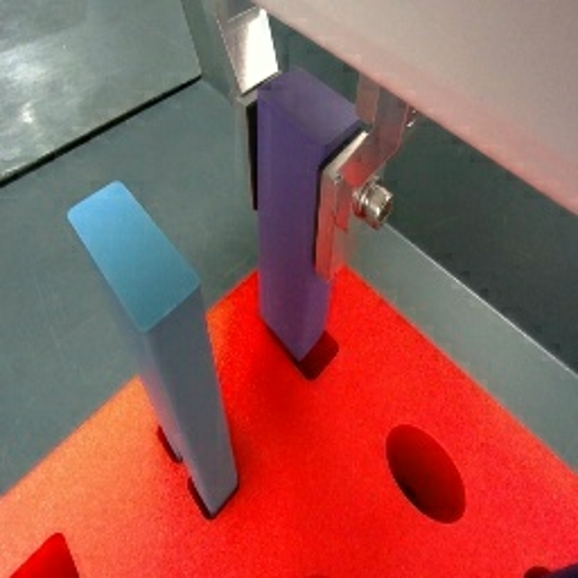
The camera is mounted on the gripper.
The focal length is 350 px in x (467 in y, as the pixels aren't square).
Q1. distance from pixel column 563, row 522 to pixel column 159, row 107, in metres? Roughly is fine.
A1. About 0.43 metres

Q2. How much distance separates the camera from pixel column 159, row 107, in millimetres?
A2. About 404 millimetres

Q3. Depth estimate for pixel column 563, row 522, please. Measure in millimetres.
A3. About 147 millimetres

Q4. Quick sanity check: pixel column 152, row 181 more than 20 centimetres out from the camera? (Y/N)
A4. Y

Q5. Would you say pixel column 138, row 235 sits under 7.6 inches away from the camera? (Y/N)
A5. Y

